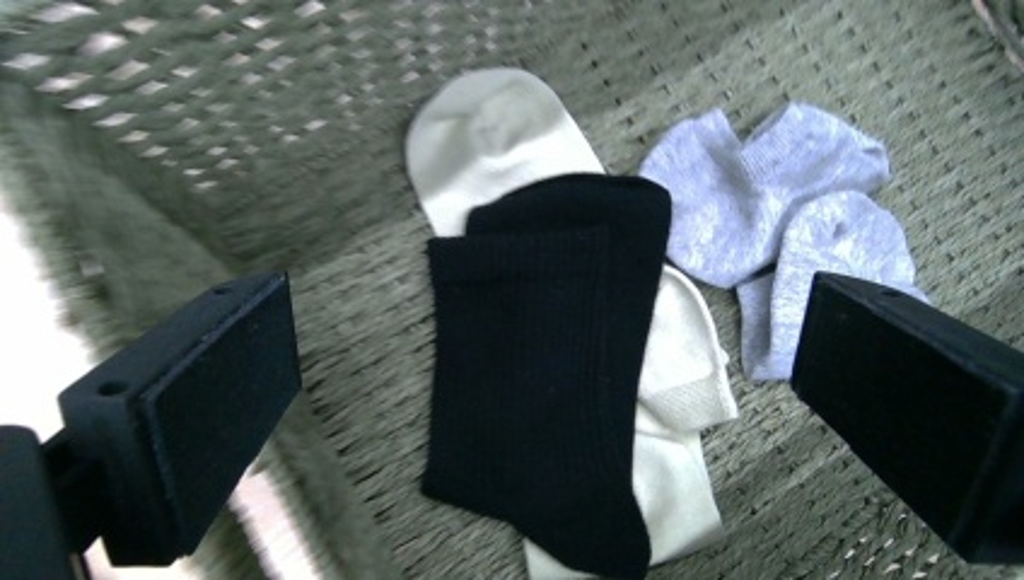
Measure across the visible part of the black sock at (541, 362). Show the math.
Physical size ≈ 14.1 cm
Opposite edges: (531, 539), (552, 180)
Size in the image = √((552 − 531)² + (539 − 180)²) = 360 px
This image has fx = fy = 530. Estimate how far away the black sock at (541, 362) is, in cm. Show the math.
Distance = focal length × physical size ÷ size in the image = 530 × 14.1 ÷ 360 = 20.8 cm
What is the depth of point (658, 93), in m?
0.248
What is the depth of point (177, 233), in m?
0.166
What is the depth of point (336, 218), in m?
0.223
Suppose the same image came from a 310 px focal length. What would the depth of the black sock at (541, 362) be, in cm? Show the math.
Distance = focal length × physical size ÷ size in the image = 310 × 14.1 ÷ 360 = 12.1 cm
